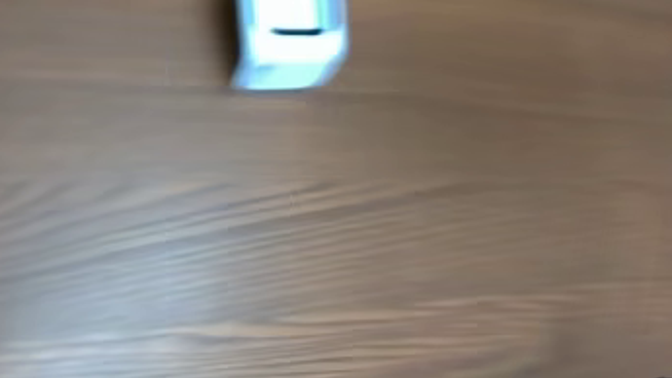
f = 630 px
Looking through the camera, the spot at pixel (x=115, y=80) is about 21.0 inches away.
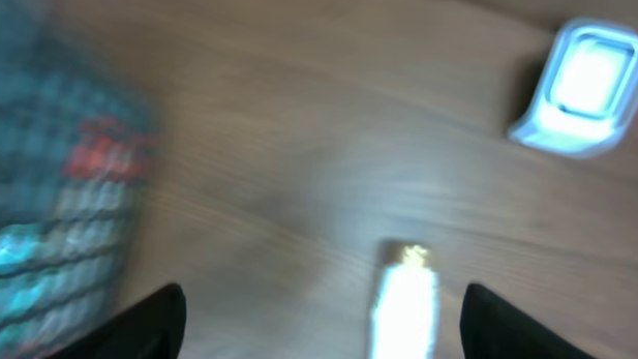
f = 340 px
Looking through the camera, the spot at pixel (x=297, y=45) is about 18.3 inches away.
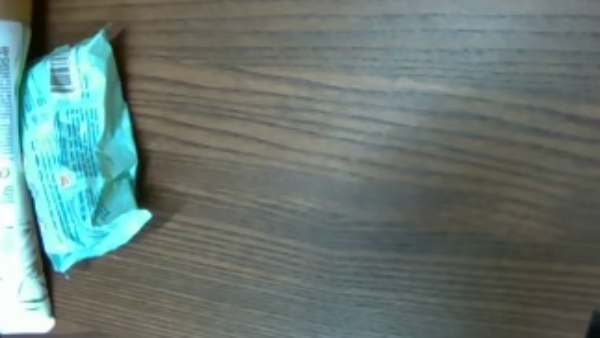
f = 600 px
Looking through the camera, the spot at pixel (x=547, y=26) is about 11.3 inches away.
